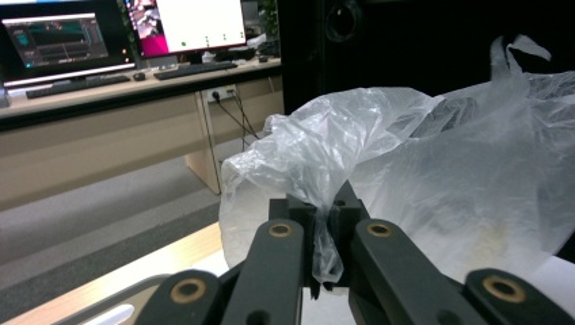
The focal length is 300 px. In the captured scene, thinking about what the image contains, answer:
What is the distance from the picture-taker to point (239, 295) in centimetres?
5.3

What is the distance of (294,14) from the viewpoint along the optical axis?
1.30 m

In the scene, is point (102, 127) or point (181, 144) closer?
point (102, 127)

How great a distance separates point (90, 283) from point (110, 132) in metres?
1.18

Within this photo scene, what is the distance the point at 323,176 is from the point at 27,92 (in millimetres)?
1780

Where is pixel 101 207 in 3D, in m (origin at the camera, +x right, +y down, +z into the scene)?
(-1.215, 0.293, 1.906)

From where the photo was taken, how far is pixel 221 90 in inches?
65.43

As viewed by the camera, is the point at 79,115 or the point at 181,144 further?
the point at 181,144

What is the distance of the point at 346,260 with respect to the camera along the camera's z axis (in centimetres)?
8.4

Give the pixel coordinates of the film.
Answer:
(326, 229)

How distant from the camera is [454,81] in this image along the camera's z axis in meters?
1.06

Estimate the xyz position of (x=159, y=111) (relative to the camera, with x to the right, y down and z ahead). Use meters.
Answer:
(-0.672, -0.270, 1.541)

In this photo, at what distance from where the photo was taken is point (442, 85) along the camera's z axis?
110.1cm

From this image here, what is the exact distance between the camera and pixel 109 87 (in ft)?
4.81

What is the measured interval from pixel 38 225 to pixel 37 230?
0.06 m

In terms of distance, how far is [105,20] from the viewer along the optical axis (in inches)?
60.93

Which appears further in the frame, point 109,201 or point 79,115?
point 109,201

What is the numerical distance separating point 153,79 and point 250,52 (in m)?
0.67
